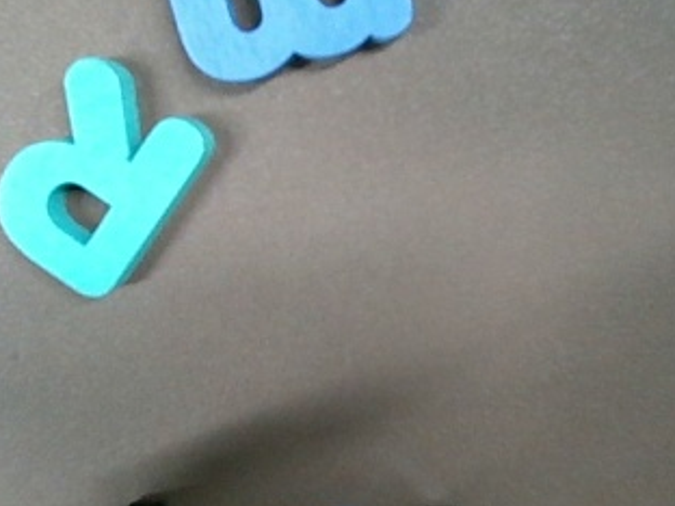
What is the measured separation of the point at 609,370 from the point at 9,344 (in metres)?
0.107

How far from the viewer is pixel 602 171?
142 millimetres

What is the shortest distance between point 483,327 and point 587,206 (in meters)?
0.028

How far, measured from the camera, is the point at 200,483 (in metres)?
0.153

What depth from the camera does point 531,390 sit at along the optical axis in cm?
14.9

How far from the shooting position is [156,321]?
14.8 centimetres

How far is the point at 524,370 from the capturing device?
14.8cm

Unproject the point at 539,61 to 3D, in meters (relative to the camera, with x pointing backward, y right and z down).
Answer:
(-0.140, 0.034, -0.032)

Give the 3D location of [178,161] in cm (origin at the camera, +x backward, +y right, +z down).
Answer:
(-13.6, -2.6, -1.5)

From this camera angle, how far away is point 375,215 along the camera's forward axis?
0.144 meters

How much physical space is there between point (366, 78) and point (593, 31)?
0.039 m

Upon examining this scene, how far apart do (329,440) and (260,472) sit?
0.046ft

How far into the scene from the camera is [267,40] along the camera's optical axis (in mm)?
133

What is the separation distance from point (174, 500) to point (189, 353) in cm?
2.8

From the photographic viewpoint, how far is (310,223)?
14.5 cm

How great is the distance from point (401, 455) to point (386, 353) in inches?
0.76

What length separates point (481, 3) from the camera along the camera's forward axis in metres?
0.138

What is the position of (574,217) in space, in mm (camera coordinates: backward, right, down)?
(-144, 41, -6)
